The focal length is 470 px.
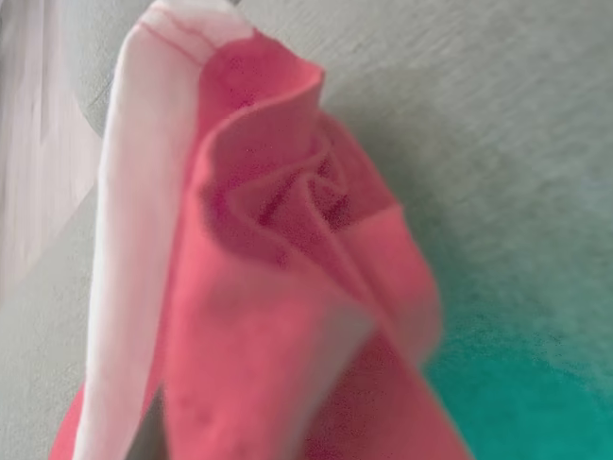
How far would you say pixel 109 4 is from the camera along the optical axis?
1.222ft

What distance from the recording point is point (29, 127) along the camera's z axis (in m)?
1.775

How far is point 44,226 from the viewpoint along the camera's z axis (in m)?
1.416

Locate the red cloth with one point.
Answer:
[266,273]

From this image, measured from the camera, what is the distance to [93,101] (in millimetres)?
413

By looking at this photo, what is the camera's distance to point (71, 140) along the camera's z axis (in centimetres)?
139.4

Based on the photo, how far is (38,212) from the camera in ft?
4.928

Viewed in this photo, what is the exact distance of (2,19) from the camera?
2.787 meters

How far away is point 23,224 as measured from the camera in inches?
62.64

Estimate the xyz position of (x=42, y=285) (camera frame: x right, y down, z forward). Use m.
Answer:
(-0.174, 0.037, 0.284)
